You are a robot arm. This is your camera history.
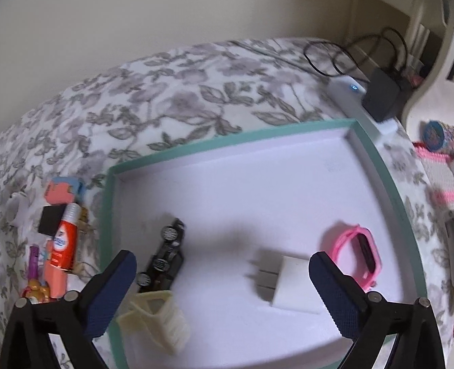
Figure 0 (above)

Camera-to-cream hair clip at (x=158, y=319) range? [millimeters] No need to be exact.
117 millimetres

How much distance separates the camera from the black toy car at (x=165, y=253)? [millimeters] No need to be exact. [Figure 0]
155 millimetres

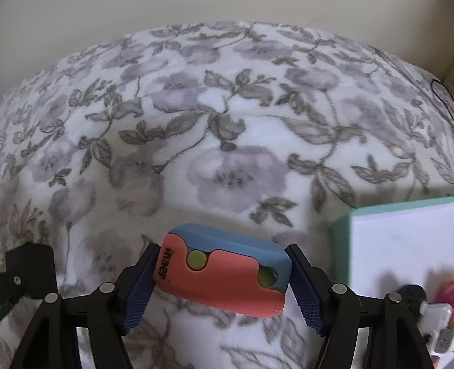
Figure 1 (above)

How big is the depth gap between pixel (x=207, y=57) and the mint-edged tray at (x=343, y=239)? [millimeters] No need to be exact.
112 millimetres

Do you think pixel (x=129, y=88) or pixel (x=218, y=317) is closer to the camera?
pixel (x=218, y=317)

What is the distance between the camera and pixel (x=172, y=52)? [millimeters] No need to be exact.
239 millimetres

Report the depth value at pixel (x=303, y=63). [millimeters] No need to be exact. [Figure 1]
217 millimetres

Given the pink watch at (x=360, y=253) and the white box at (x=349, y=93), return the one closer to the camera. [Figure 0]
the pink watch

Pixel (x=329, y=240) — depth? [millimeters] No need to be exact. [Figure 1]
137 millimetres

